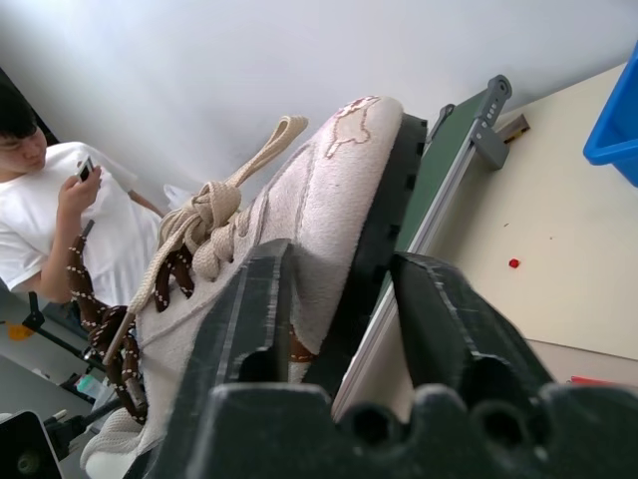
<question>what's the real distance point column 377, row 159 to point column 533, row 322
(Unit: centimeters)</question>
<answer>approx. 30.6cm</answer>
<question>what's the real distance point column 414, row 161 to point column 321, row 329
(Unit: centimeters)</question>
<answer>approx. 5.5cm</answer>
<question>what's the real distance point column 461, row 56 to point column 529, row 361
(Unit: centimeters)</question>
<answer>approx. 62.9cm</answer>
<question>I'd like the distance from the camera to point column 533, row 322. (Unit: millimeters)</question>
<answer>approx. 345mm</answer>
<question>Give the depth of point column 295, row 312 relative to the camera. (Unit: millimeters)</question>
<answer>approx. 110mm</answer>
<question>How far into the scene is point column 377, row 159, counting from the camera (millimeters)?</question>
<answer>approx. 112mm</answer>
